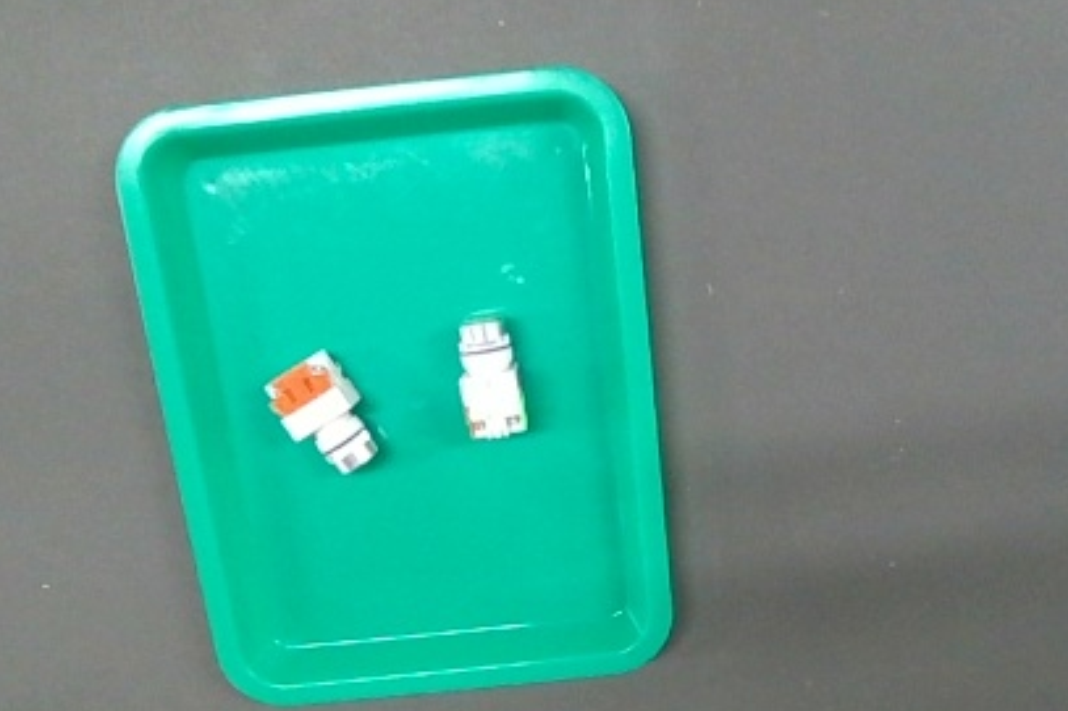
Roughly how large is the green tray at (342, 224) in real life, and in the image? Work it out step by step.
Actual size ≈ 33.0 cm
Edge pixels: (366, 90), (430, 690)
Size in pixels = √((430 − 366)² + (690 − 90)²) = 603 px
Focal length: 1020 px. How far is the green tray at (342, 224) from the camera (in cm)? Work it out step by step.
Depth = focal length × actual size ÷ size in pixels = 1020 × 33.0 ÷ 603 = 55.8 cm
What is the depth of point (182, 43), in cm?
52.4
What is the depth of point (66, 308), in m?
0.558
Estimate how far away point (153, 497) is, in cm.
58.8
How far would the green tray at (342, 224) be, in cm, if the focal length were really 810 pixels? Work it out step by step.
Depth = focal length × actual size ÷ size in pixels = 810 × 33.0 ÷ 603 = 44.3 cm
